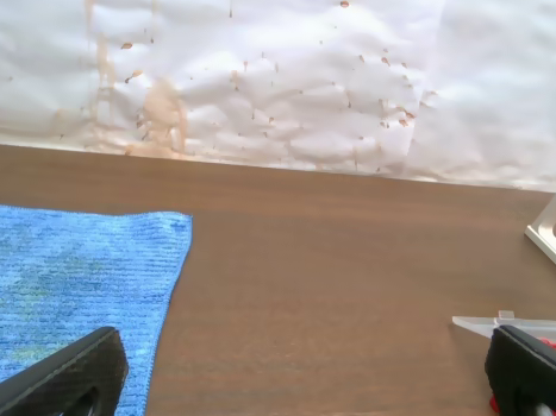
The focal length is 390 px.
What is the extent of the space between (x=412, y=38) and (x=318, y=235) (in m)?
0.330

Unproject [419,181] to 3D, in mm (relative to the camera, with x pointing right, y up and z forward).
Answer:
(243, 46, 649)

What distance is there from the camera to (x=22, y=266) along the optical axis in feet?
1.180

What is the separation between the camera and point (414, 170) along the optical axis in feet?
2.126

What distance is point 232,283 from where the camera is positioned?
1.228 ft

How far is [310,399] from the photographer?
0.274 m

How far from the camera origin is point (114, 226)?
1.416ft

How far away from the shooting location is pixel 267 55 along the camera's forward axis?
556 mm

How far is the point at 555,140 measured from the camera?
64.0 centimetres

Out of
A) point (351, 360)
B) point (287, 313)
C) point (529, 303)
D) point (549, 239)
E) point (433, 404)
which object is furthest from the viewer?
point (549, 239)

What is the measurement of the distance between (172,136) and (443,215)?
423 millimetres

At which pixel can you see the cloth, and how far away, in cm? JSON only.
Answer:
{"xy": [31, 290], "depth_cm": 33.6}

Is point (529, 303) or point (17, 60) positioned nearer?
point (529, 303)

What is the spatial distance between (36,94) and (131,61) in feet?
0.481

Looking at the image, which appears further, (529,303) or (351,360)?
(529,303)

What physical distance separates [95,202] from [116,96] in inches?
7.22

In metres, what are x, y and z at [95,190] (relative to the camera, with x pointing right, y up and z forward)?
(-0.230, 0.022, 0.499)

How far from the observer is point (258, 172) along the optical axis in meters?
0.604
